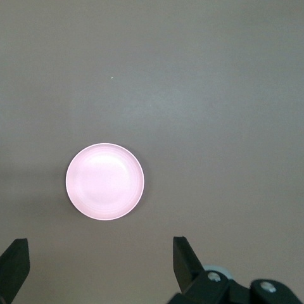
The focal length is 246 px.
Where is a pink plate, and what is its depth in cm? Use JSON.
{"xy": [105, 181], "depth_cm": 63.5}
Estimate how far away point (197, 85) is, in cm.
62.3
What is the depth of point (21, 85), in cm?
61.8
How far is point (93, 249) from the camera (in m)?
0.658
